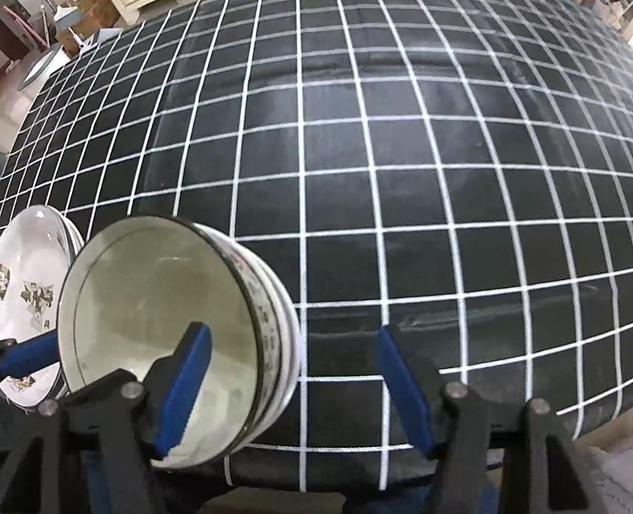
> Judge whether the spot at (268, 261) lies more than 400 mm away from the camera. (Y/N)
N
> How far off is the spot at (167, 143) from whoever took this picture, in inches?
9.5 in or so.
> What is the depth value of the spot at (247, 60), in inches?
The camera is 10.2 in from the spot at (247, 60).
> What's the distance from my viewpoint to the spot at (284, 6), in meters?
About 0.285 m from the camera.
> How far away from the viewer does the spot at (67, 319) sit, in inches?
The depth is 4.3 in.
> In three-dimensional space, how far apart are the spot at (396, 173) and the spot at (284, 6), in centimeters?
My estimate is 27.2 cm.
